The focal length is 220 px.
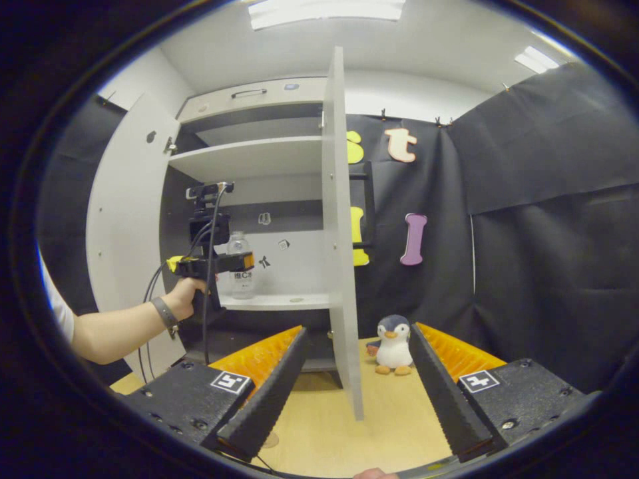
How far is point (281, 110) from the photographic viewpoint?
520 millimetres

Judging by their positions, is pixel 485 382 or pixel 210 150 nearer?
pixel 485 382

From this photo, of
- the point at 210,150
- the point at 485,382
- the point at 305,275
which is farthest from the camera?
the point at 305,275

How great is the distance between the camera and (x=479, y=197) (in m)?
0.843

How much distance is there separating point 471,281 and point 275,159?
117.7 cm

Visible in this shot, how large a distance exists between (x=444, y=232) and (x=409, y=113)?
90.2 centimetres

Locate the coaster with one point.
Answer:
(269,440)

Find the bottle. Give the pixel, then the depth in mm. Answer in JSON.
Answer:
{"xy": [243, 284], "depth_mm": 552}

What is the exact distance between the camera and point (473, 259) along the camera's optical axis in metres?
0.955

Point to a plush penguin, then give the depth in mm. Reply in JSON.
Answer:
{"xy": [392, 346], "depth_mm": 686}

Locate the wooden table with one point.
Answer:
[387, 426]

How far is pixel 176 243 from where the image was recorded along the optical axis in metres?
0.582

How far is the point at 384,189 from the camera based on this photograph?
1.009 meters

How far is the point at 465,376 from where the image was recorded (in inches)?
2.26

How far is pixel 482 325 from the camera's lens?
2.762 feet

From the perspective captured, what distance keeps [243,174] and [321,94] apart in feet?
1.330

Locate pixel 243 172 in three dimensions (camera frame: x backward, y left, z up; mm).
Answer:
(-683, 271, 262)

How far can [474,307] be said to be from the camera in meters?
0.923

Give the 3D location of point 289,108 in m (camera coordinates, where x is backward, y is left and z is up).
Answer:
(-0.513, 0.105, 0.433)

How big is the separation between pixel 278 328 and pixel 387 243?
684 mm

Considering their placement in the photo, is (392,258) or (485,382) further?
(392,258)
